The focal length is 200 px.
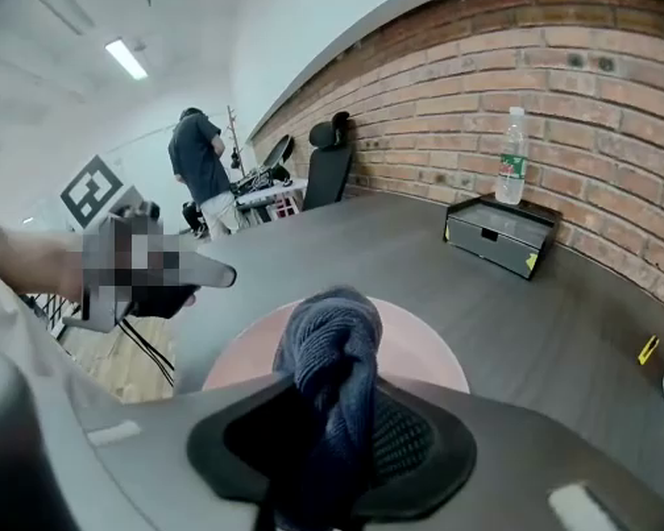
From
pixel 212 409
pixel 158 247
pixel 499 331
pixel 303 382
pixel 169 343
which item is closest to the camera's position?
pixel 212 409

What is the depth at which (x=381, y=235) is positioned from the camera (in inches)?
18.87

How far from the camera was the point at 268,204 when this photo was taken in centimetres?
125.5

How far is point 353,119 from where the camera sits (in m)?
0.859

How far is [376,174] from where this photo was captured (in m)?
0.884

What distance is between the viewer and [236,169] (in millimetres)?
2239

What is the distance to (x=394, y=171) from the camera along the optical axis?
2.550 feet

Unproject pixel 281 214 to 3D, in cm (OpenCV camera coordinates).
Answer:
(-36.9, -37.6, 140.9)

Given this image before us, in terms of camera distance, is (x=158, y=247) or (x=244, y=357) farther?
(x=244, y=357)

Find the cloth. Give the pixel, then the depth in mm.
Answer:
(327, 352), 87 mm

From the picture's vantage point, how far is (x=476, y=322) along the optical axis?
223mm

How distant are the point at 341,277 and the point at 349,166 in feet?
2.090

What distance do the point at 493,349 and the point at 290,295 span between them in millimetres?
303

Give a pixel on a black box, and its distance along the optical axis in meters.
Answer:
[501,236], 0.290 meters

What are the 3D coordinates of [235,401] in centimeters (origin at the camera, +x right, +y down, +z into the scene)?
(-3.8, 5.2, 6.3)

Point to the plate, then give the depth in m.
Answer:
(434, 347), 0.178 m

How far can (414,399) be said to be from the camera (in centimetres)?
6.8

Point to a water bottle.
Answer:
[513,158]

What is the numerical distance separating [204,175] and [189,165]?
135 millimetres

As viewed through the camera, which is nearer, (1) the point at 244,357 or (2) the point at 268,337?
(1) the point at 244,357

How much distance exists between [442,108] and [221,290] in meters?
0.792
